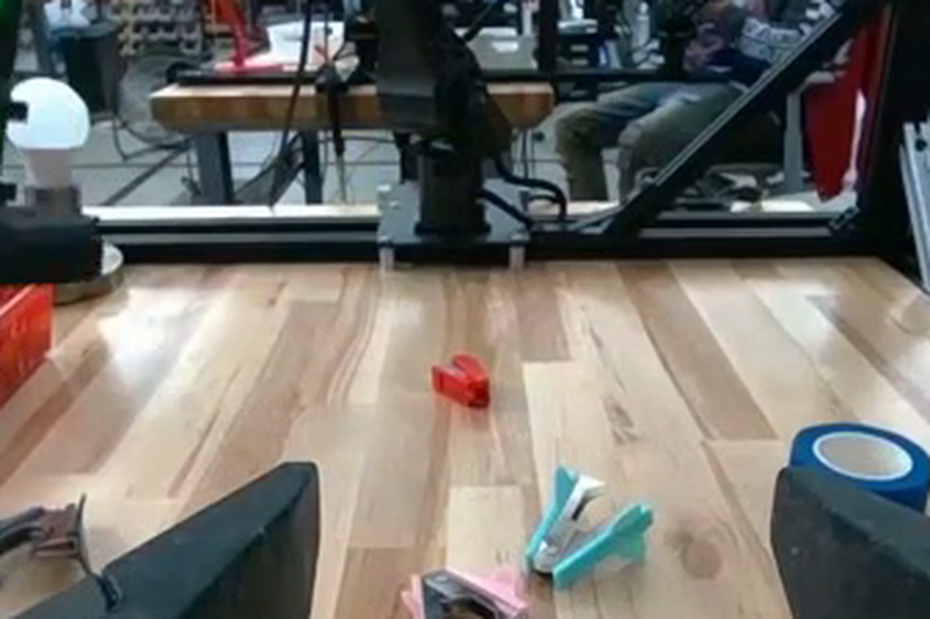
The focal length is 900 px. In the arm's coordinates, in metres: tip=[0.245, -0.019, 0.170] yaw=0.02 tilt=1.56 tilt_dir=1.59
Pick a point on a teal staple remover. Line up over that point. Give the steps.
Teal staple remover: pixel (565, 551)
Spot straight below the gripper: below the image
Error right in the image ≈ 0.031 m
Error up in the image ≈ 0.235 m
Image right, in the arm's axes = (cos(yaw), sin(yaw)) = (cos(0.02), sin(0.02)) = (1.000, 0.020)
Image up, in the arm's axes = (-sin(yaw), cos(yaw)) = (-0.020, 1.000)
Move = error right × image right + error up × image up = 0.031 × (1.000, 0.020) + 0.235 × (-0.020, 1.000) = (0.026, 0.236) m
Goal = tip + move = (0.245, -0.019) + (0.026, 0.236) = (0.271, 0.217) m
Length of the move = √(0.026² + 0.236²) = 0.237 m
Lined up before moving (within 0.02 m)? 0.237 ≥ 0.02, so no
